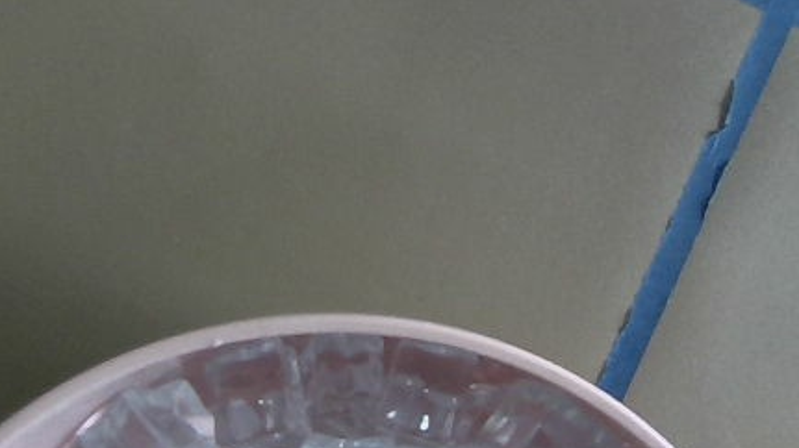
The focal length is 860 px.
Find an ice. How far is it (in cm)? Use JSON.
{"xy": [342, 367], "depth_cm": 21.7}
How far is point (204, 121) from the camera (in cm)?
26.0
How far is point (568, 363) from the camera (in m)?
0.274
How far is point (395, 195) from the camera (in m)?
0.266
